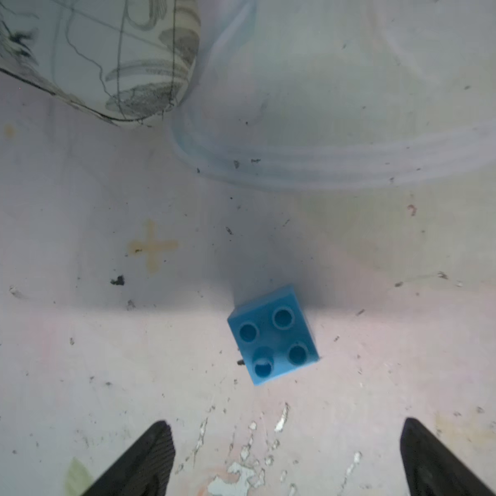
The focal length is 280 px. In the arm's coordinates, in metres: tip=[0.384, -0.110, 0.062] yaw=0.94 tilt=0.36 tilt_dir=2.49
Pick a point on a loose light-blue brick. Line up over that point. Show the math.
Loose light-blue brick: pixel (272, 335)
Where the gripper would land: (285, 377)
Error right in the image ≈ -0.006 m
Error up in the image ≈ 0.018 m
Image right, in the arm's axes = (cos(yaw), sin(yaw)) = (cos(0.94), sin(0.94)) = (0.590, 0.808)
Image up, in the arm's axes = (-sin(yaw), cos(yaw)) = (-0.808, 0.590)
Move = error right × image right + error up × image up = -0.006 × (0.590, 0.808) + 0.018 × (-0.808, 0.590) = (-0.018, 0.006) m
New position = tip + move = (0.384, -0.110) + (-0.018, 0.006) = (0.366, -0.104) m
Distance to move = √((-0.018)² + 0.006²) = 0.019 m
Lined up before moving (within 0.02 m)? 0.019 < 0.02, so yes
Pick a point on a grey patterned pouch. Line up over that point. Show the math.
Grey patterned pouch: pixel (90, 56)
Where the gripper would land: (285, 377)
Error right in the image ≈ -0.068 m
Error up in the image ≈ 0.119 m
Image right, in the arm's axes = (cos(yaw), sin(yaw)) = (cos(0.94), sin(0.94)) = (0.590, 0.808)
Image up, in the arm's axes = (-sin(yaw), cos(yaw)) = (-0.808, 0.590)
Move = error right × image right + error up × image up = -0.068 × (0.590, 0.808) + 0.119 × (-0.808, 0.590) = (-0.136, 0.015) m
New position = tip + move = (0.384, -0.110) + (-0.136, 0.015) = (0.248, -0.095) m
Distance to move = √((-0.136)² + 0.015²) = 0.137 m
Lined up before moving (within 0.02 m)? 0.137 ≥ 0.02, so no
